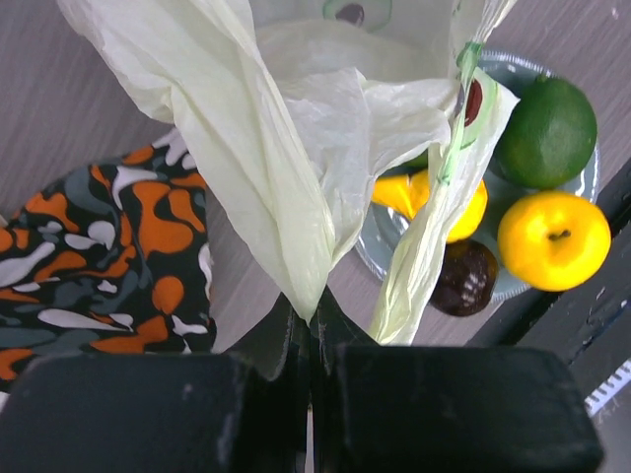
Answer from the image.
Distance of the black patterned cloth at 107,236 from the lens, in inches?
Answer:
13.6 in
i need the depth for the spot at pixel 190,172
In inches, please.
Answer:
11.8 in
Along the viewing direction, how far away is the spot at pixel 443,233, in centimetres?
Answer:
16.7 cm
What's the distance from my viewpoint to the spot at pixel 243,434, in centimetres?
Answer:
3.5 cm
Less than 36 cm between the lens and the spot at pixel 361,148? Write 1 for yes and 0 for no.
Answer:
1
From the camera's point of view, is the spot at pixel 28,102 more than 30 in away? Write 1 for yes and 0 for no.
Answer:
0
